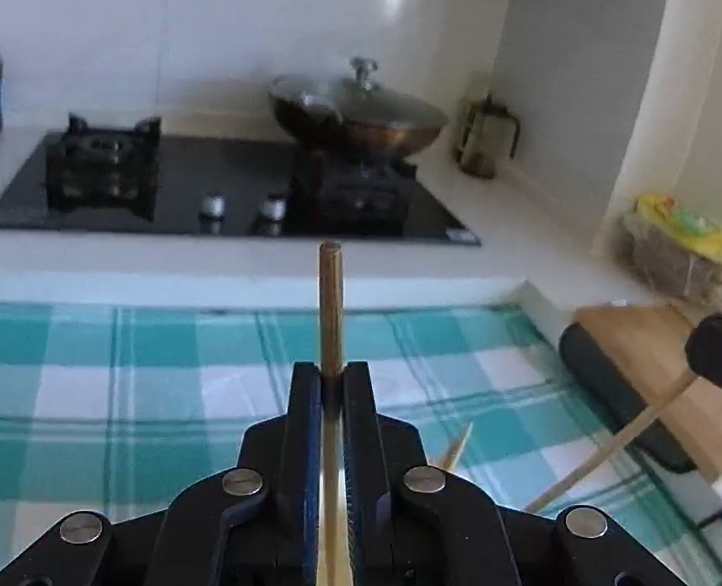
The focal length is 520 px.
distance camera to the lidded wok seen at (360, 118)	29.0 inches
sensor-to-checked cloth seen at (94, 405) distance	18.1 inches
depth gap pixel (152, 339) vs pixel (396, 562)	19.0 inches
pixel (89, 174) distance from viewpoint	27.8 inches
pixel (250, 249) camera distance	26.3 inches
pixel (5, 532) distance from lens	12.4 inches
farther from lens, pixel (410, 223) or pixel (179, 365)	Pixel (410, 223)
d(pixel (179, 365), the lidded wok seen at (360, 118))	17.2 inches
